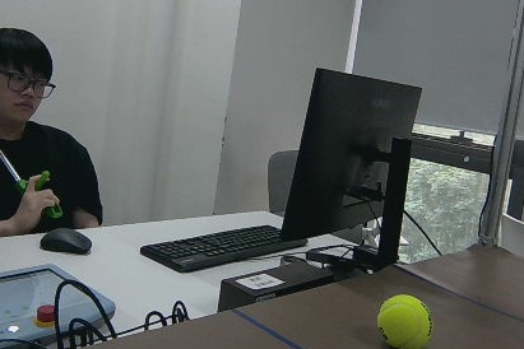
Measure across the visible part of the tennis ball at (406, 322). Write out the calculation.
True size ≈ 6.7 cm
Edges: (378, 322), (432, 322)
Size in the image = 432 - 378 = 54 px
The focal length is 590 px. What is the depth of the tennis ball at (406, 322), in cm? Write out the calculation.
Depth = focal length × true size / size in the image = 590 × 6.7 / 54 = 73.2 cm
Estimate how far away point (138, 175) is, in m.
2.744
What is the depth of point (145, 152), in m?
2.726
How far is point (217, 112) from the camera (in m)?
2.505
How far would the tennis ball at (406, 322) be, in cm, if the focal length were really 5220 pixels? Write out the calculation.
Depth = focal length × true size / size in the image = 5220 × 6.7 / 54 = 647.7 cm
